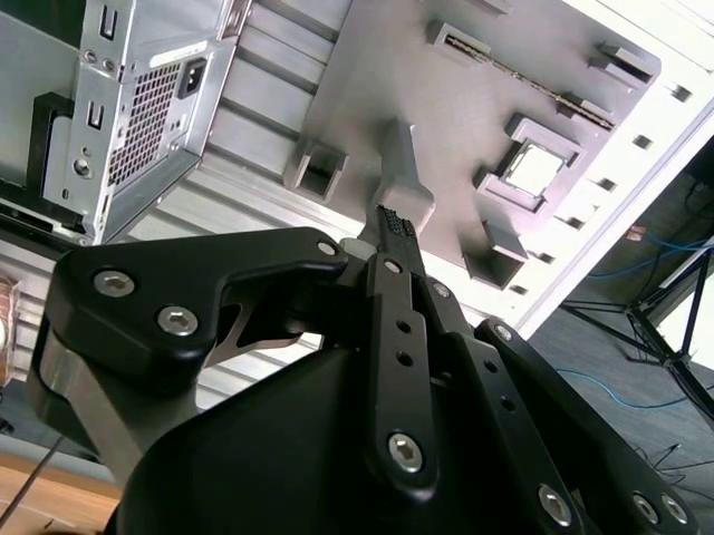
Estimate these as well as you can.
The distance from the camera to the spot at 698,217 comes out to 1.265 m.
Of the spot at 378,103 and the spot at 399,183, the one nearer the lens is the spot at 399,183.
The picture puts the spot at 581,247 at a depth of 0.395 m.
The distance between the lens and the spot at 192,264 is 0.087 m.
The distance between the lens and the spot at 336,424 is 0.072 m.
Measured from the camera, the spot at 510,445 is 0.073 m away.
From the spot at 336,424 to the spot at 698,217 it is 1.563 m.
